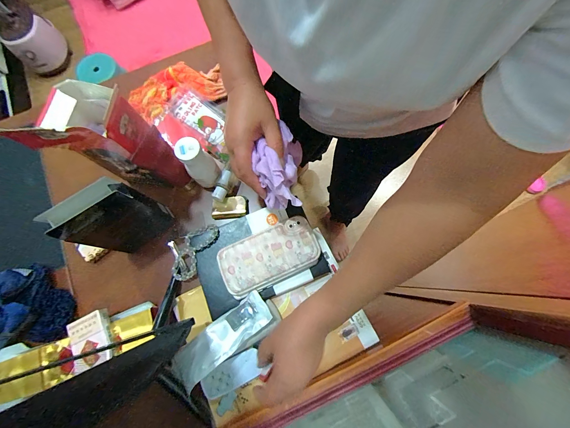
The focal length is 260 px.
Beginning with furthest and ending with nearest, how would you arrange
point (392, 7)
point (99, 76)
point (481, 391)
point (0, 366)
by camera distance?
point (99, 76)
point (0, 366)
point (481, 391)
point (392, 7)

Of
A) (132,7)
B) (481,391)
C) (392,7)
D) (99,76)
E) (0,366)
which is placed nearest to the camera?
(392,7)

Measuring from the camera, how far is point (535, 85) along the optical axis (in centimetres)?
15.6

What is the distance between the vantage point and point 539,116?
16.2 cm

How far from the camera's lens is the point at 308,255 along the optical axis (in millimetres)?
417

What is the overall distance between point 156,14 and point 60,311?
1.948m

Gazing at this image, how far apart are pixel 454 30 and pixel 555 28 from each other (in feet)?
0.161

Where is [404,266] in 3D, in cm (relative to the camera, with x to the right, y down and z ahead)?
(12.8, 5.7, 27.7)

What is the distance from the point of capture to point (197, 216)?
19.19 inches

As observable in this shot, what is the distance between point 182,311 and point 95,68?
1505mm

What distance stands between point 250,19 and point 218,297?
379mm

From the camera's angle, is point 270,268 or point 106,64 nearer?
point 270,268

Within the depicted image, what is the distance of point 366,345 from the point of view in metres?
0.410

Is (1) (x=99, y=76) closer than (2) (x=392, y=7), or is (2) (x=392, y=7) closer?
(2) (x=392, y=7)

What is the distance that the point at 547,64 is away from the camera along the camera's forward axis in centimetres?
14.8

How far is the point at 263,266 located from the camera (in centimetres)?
41.6

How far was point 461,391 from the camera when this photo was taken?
0.295 meters

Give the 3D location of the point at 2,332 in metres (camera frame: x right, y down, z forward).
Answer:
(-0.432, 0.181, 0.396)

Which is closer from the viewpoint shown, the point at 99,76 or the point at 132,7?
the point at 99,76

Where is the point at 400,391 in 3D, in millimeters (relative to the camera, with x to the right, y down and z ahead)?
(151, 231, 339)

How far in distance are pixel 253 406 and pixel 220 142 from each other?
0.450 metres

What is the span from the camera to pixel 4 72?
1466mm

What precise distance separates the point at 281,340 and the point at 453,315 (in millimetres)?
272
